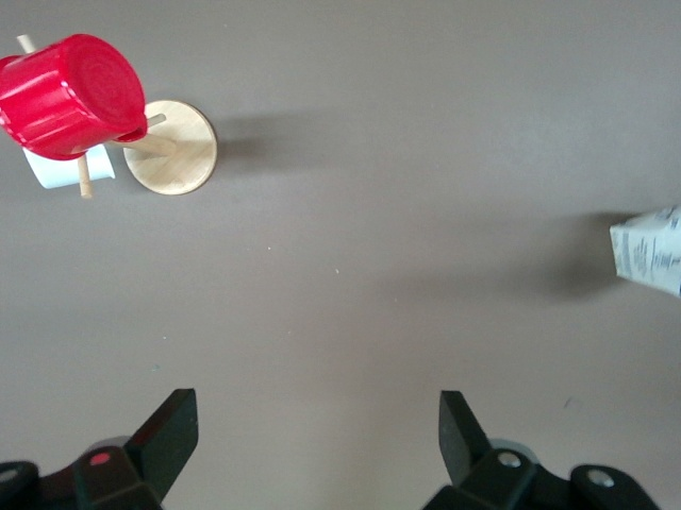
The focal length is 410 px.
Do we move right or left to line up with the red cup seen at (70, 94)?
left
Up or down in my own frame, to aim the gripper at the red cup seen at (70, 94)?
up
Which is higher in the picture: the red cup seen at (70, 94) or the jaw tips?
the red cup seen at (70, 94)
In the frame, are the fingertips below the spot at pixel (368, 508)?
no
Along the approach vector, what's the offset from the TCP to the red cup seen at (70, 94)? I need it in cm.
~10.6 centimeters
